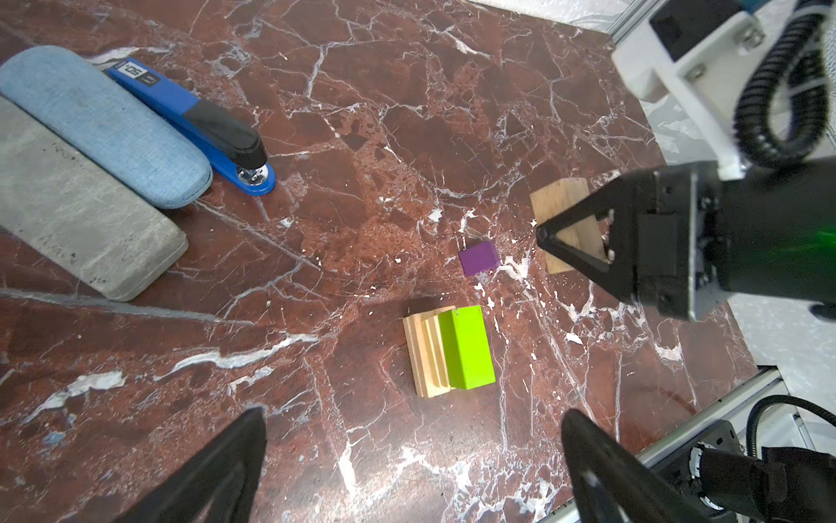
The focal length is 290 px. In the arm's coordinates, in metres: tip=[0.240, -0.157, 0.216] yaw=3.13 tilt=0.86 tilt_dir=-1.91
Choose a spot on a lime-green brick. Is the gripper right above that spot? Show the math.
Lime-green brick: pixel (468, 360)
Going straight down, the gripper lands at: (335, 392)
Offset right in the picture ≈ 0.094 m
Offset up in the picture ≈ 0.024 m
Picture right, in the arm's axes = (cos(yaw), sin(yaw)) = (cos(3.13), sin(3.13)) = (-1.000, 0.012)
Picture up, in the arm's axes = (-sin(yaw), cos(yaw)) = (-0.012, -1.000)
Move = offset right * picture right + offset up * picture up = 0.094 * (-1.000, 0.012) + 0.024 * (-0.012, -1.000) = (-0.094, -0.023) m
New position = tip + move = (0.240, -0.157) + (-0.094, -0.023) = (0.146, -0.180) m
Distance to move = sqrt((-0.094)^2 + (-0.023)^2) = 0.097 m
Lined up (within 0.02 m)? 0.097 >= 0.02, so no
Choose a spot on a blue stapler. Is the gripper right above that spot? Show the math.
Blue stapler: pixel (227, 140)
Going straight down, the gripper lands at: (335, 392)
Offset right in the picture ≈ -0.111 m
Offset up in the picture ≈ 0.190 m
Picture right, in the arm's axes = (cos(yaw), sin(yaw)) = (cos(3.13), sin(3.13)) = (-1.000, 0.012)
Picture up, in the arm's axes = (-sin(yaw), cos(yaw)) = (-0.012, -1.000)
Move = offset right * picture right + offset up * picture up = -0.111 * (-1.000, 0.012) + 0.190 * (-0.012, -1.000) = (0.109, -0.191) m
New position = tip + move = (0.240, -0.157) + (0.109, -0.191) = (0.349, -0.348) m
Distance to move = sqrt(0.109^2 + (-0.191)^2) = 0.220 m
Lined up (within 0.02 m)? 0.220 >= 0.02, so no
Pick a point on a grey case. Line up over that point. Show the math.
Grey case: pixel (68, 208)
Going straight down, the gripper lands at: (335, 392)
Offset right in the picture ≈ -0.209 m
Offset up in the picture ≈ 0.127 m
Picture right, in the arm's axes = (cos(yaw), sin(yaw)) = (cos(3.13), sin(3.13)) = (-1.000, 0.012)
Picture up, in the arm's axes = (-sin(yaw), cos(yaw)) = (-0.012, -1.000)
Move = offset right * picture right + offset up * picture up = -0.209 * (-1.000, 0.012) + 0.127 * (-0.012, -1.000) = (0.207, -0.130) m
New position = tip + move = (0.240, -0.157) + (0.207, -0.130) = (0.447, -0.287) m
Distance to move = sqrt(0.207^2 + (-0.130)^2) = 0.244 m
Already lined up (within 0.02 m)? 0.244 >= 0.02, so no
